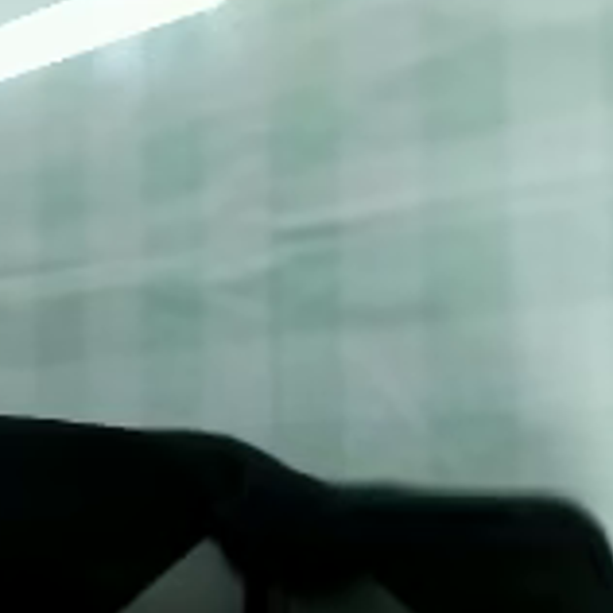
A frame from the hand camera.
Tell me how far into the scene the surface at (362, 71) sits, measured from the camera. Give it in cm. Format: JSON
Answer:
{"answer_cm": 42.7}
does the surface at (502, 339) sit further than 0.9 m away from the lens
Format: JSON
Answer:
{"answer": false}
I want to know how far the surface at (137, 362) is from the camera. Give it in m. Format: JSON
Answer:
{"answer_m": 0.469}
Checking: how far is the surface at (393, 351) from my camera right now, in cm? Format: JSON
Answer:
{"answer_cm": 39.9}
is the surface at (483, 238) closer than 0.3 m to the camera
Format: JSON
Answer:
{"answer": false}
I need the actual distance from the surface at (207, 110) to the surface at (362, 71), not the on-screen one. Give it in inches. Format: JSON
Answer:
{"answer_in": 3.5}
